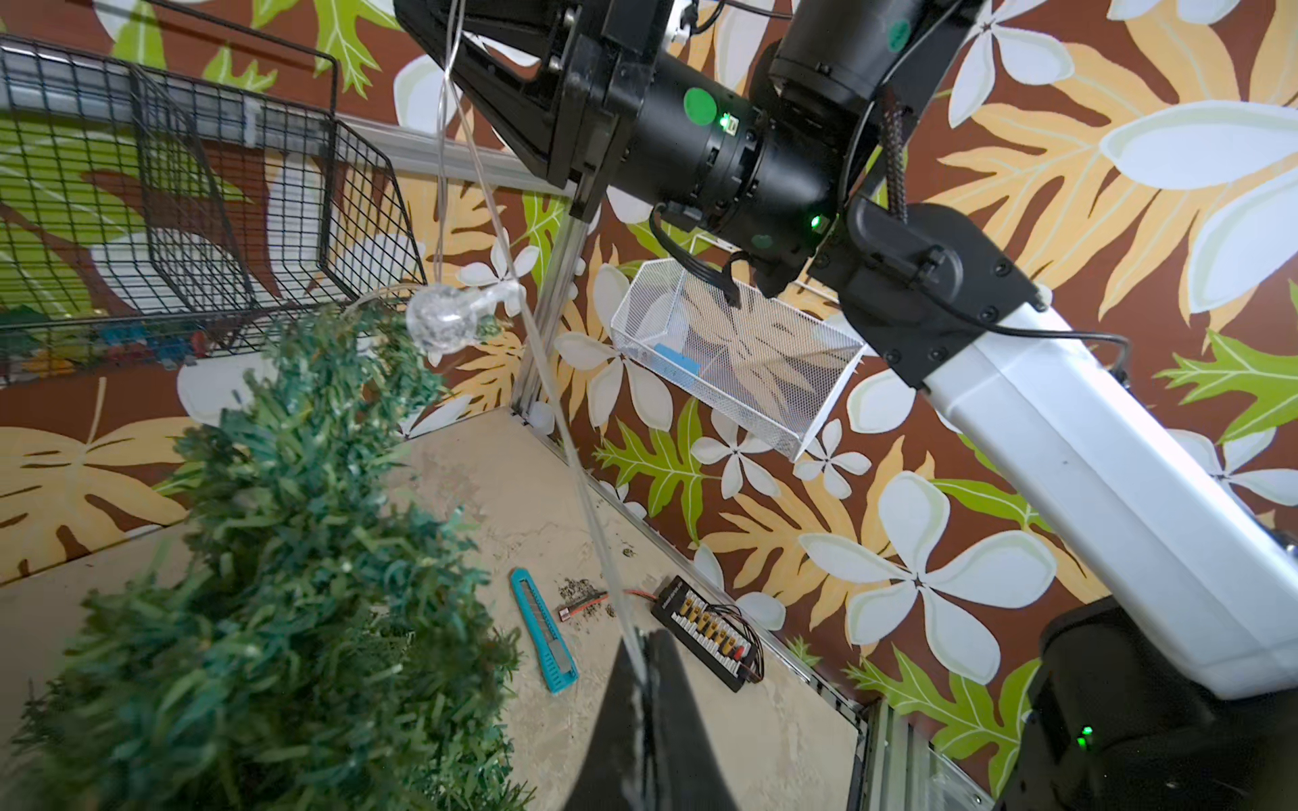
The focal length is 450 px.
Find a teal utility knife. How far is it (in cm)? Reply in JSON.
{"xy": [551, 651], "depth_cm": 50.2}
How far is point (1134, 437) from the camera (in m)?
0.177
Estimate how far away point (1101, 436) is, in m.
0.181
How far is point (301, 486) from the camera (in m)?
0.117
